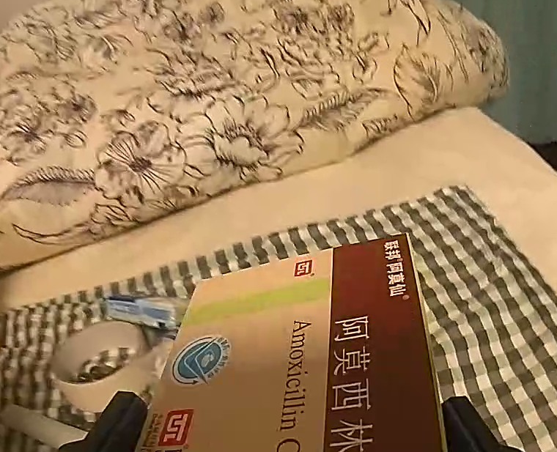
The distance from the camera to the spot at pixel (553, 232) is 36.9 cm.
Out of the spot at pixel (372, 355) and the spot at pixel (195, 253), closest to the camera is the spot at pixel (372, 355).
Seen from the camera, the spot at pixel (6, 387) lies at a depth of 34.4 cm.
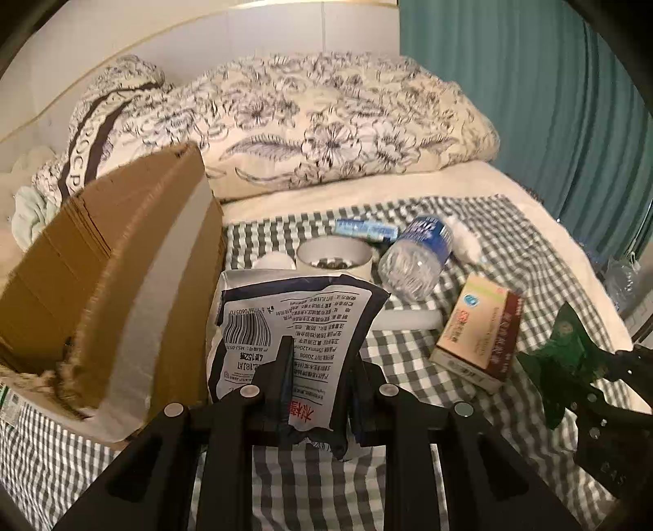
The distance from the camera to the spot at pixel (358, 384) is 8.4 cm.
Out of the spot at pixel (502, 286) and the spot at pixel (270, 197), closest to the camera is the spot at pixel (502, 286).
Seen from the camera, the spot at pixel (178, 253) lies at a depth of 16.6 cm.
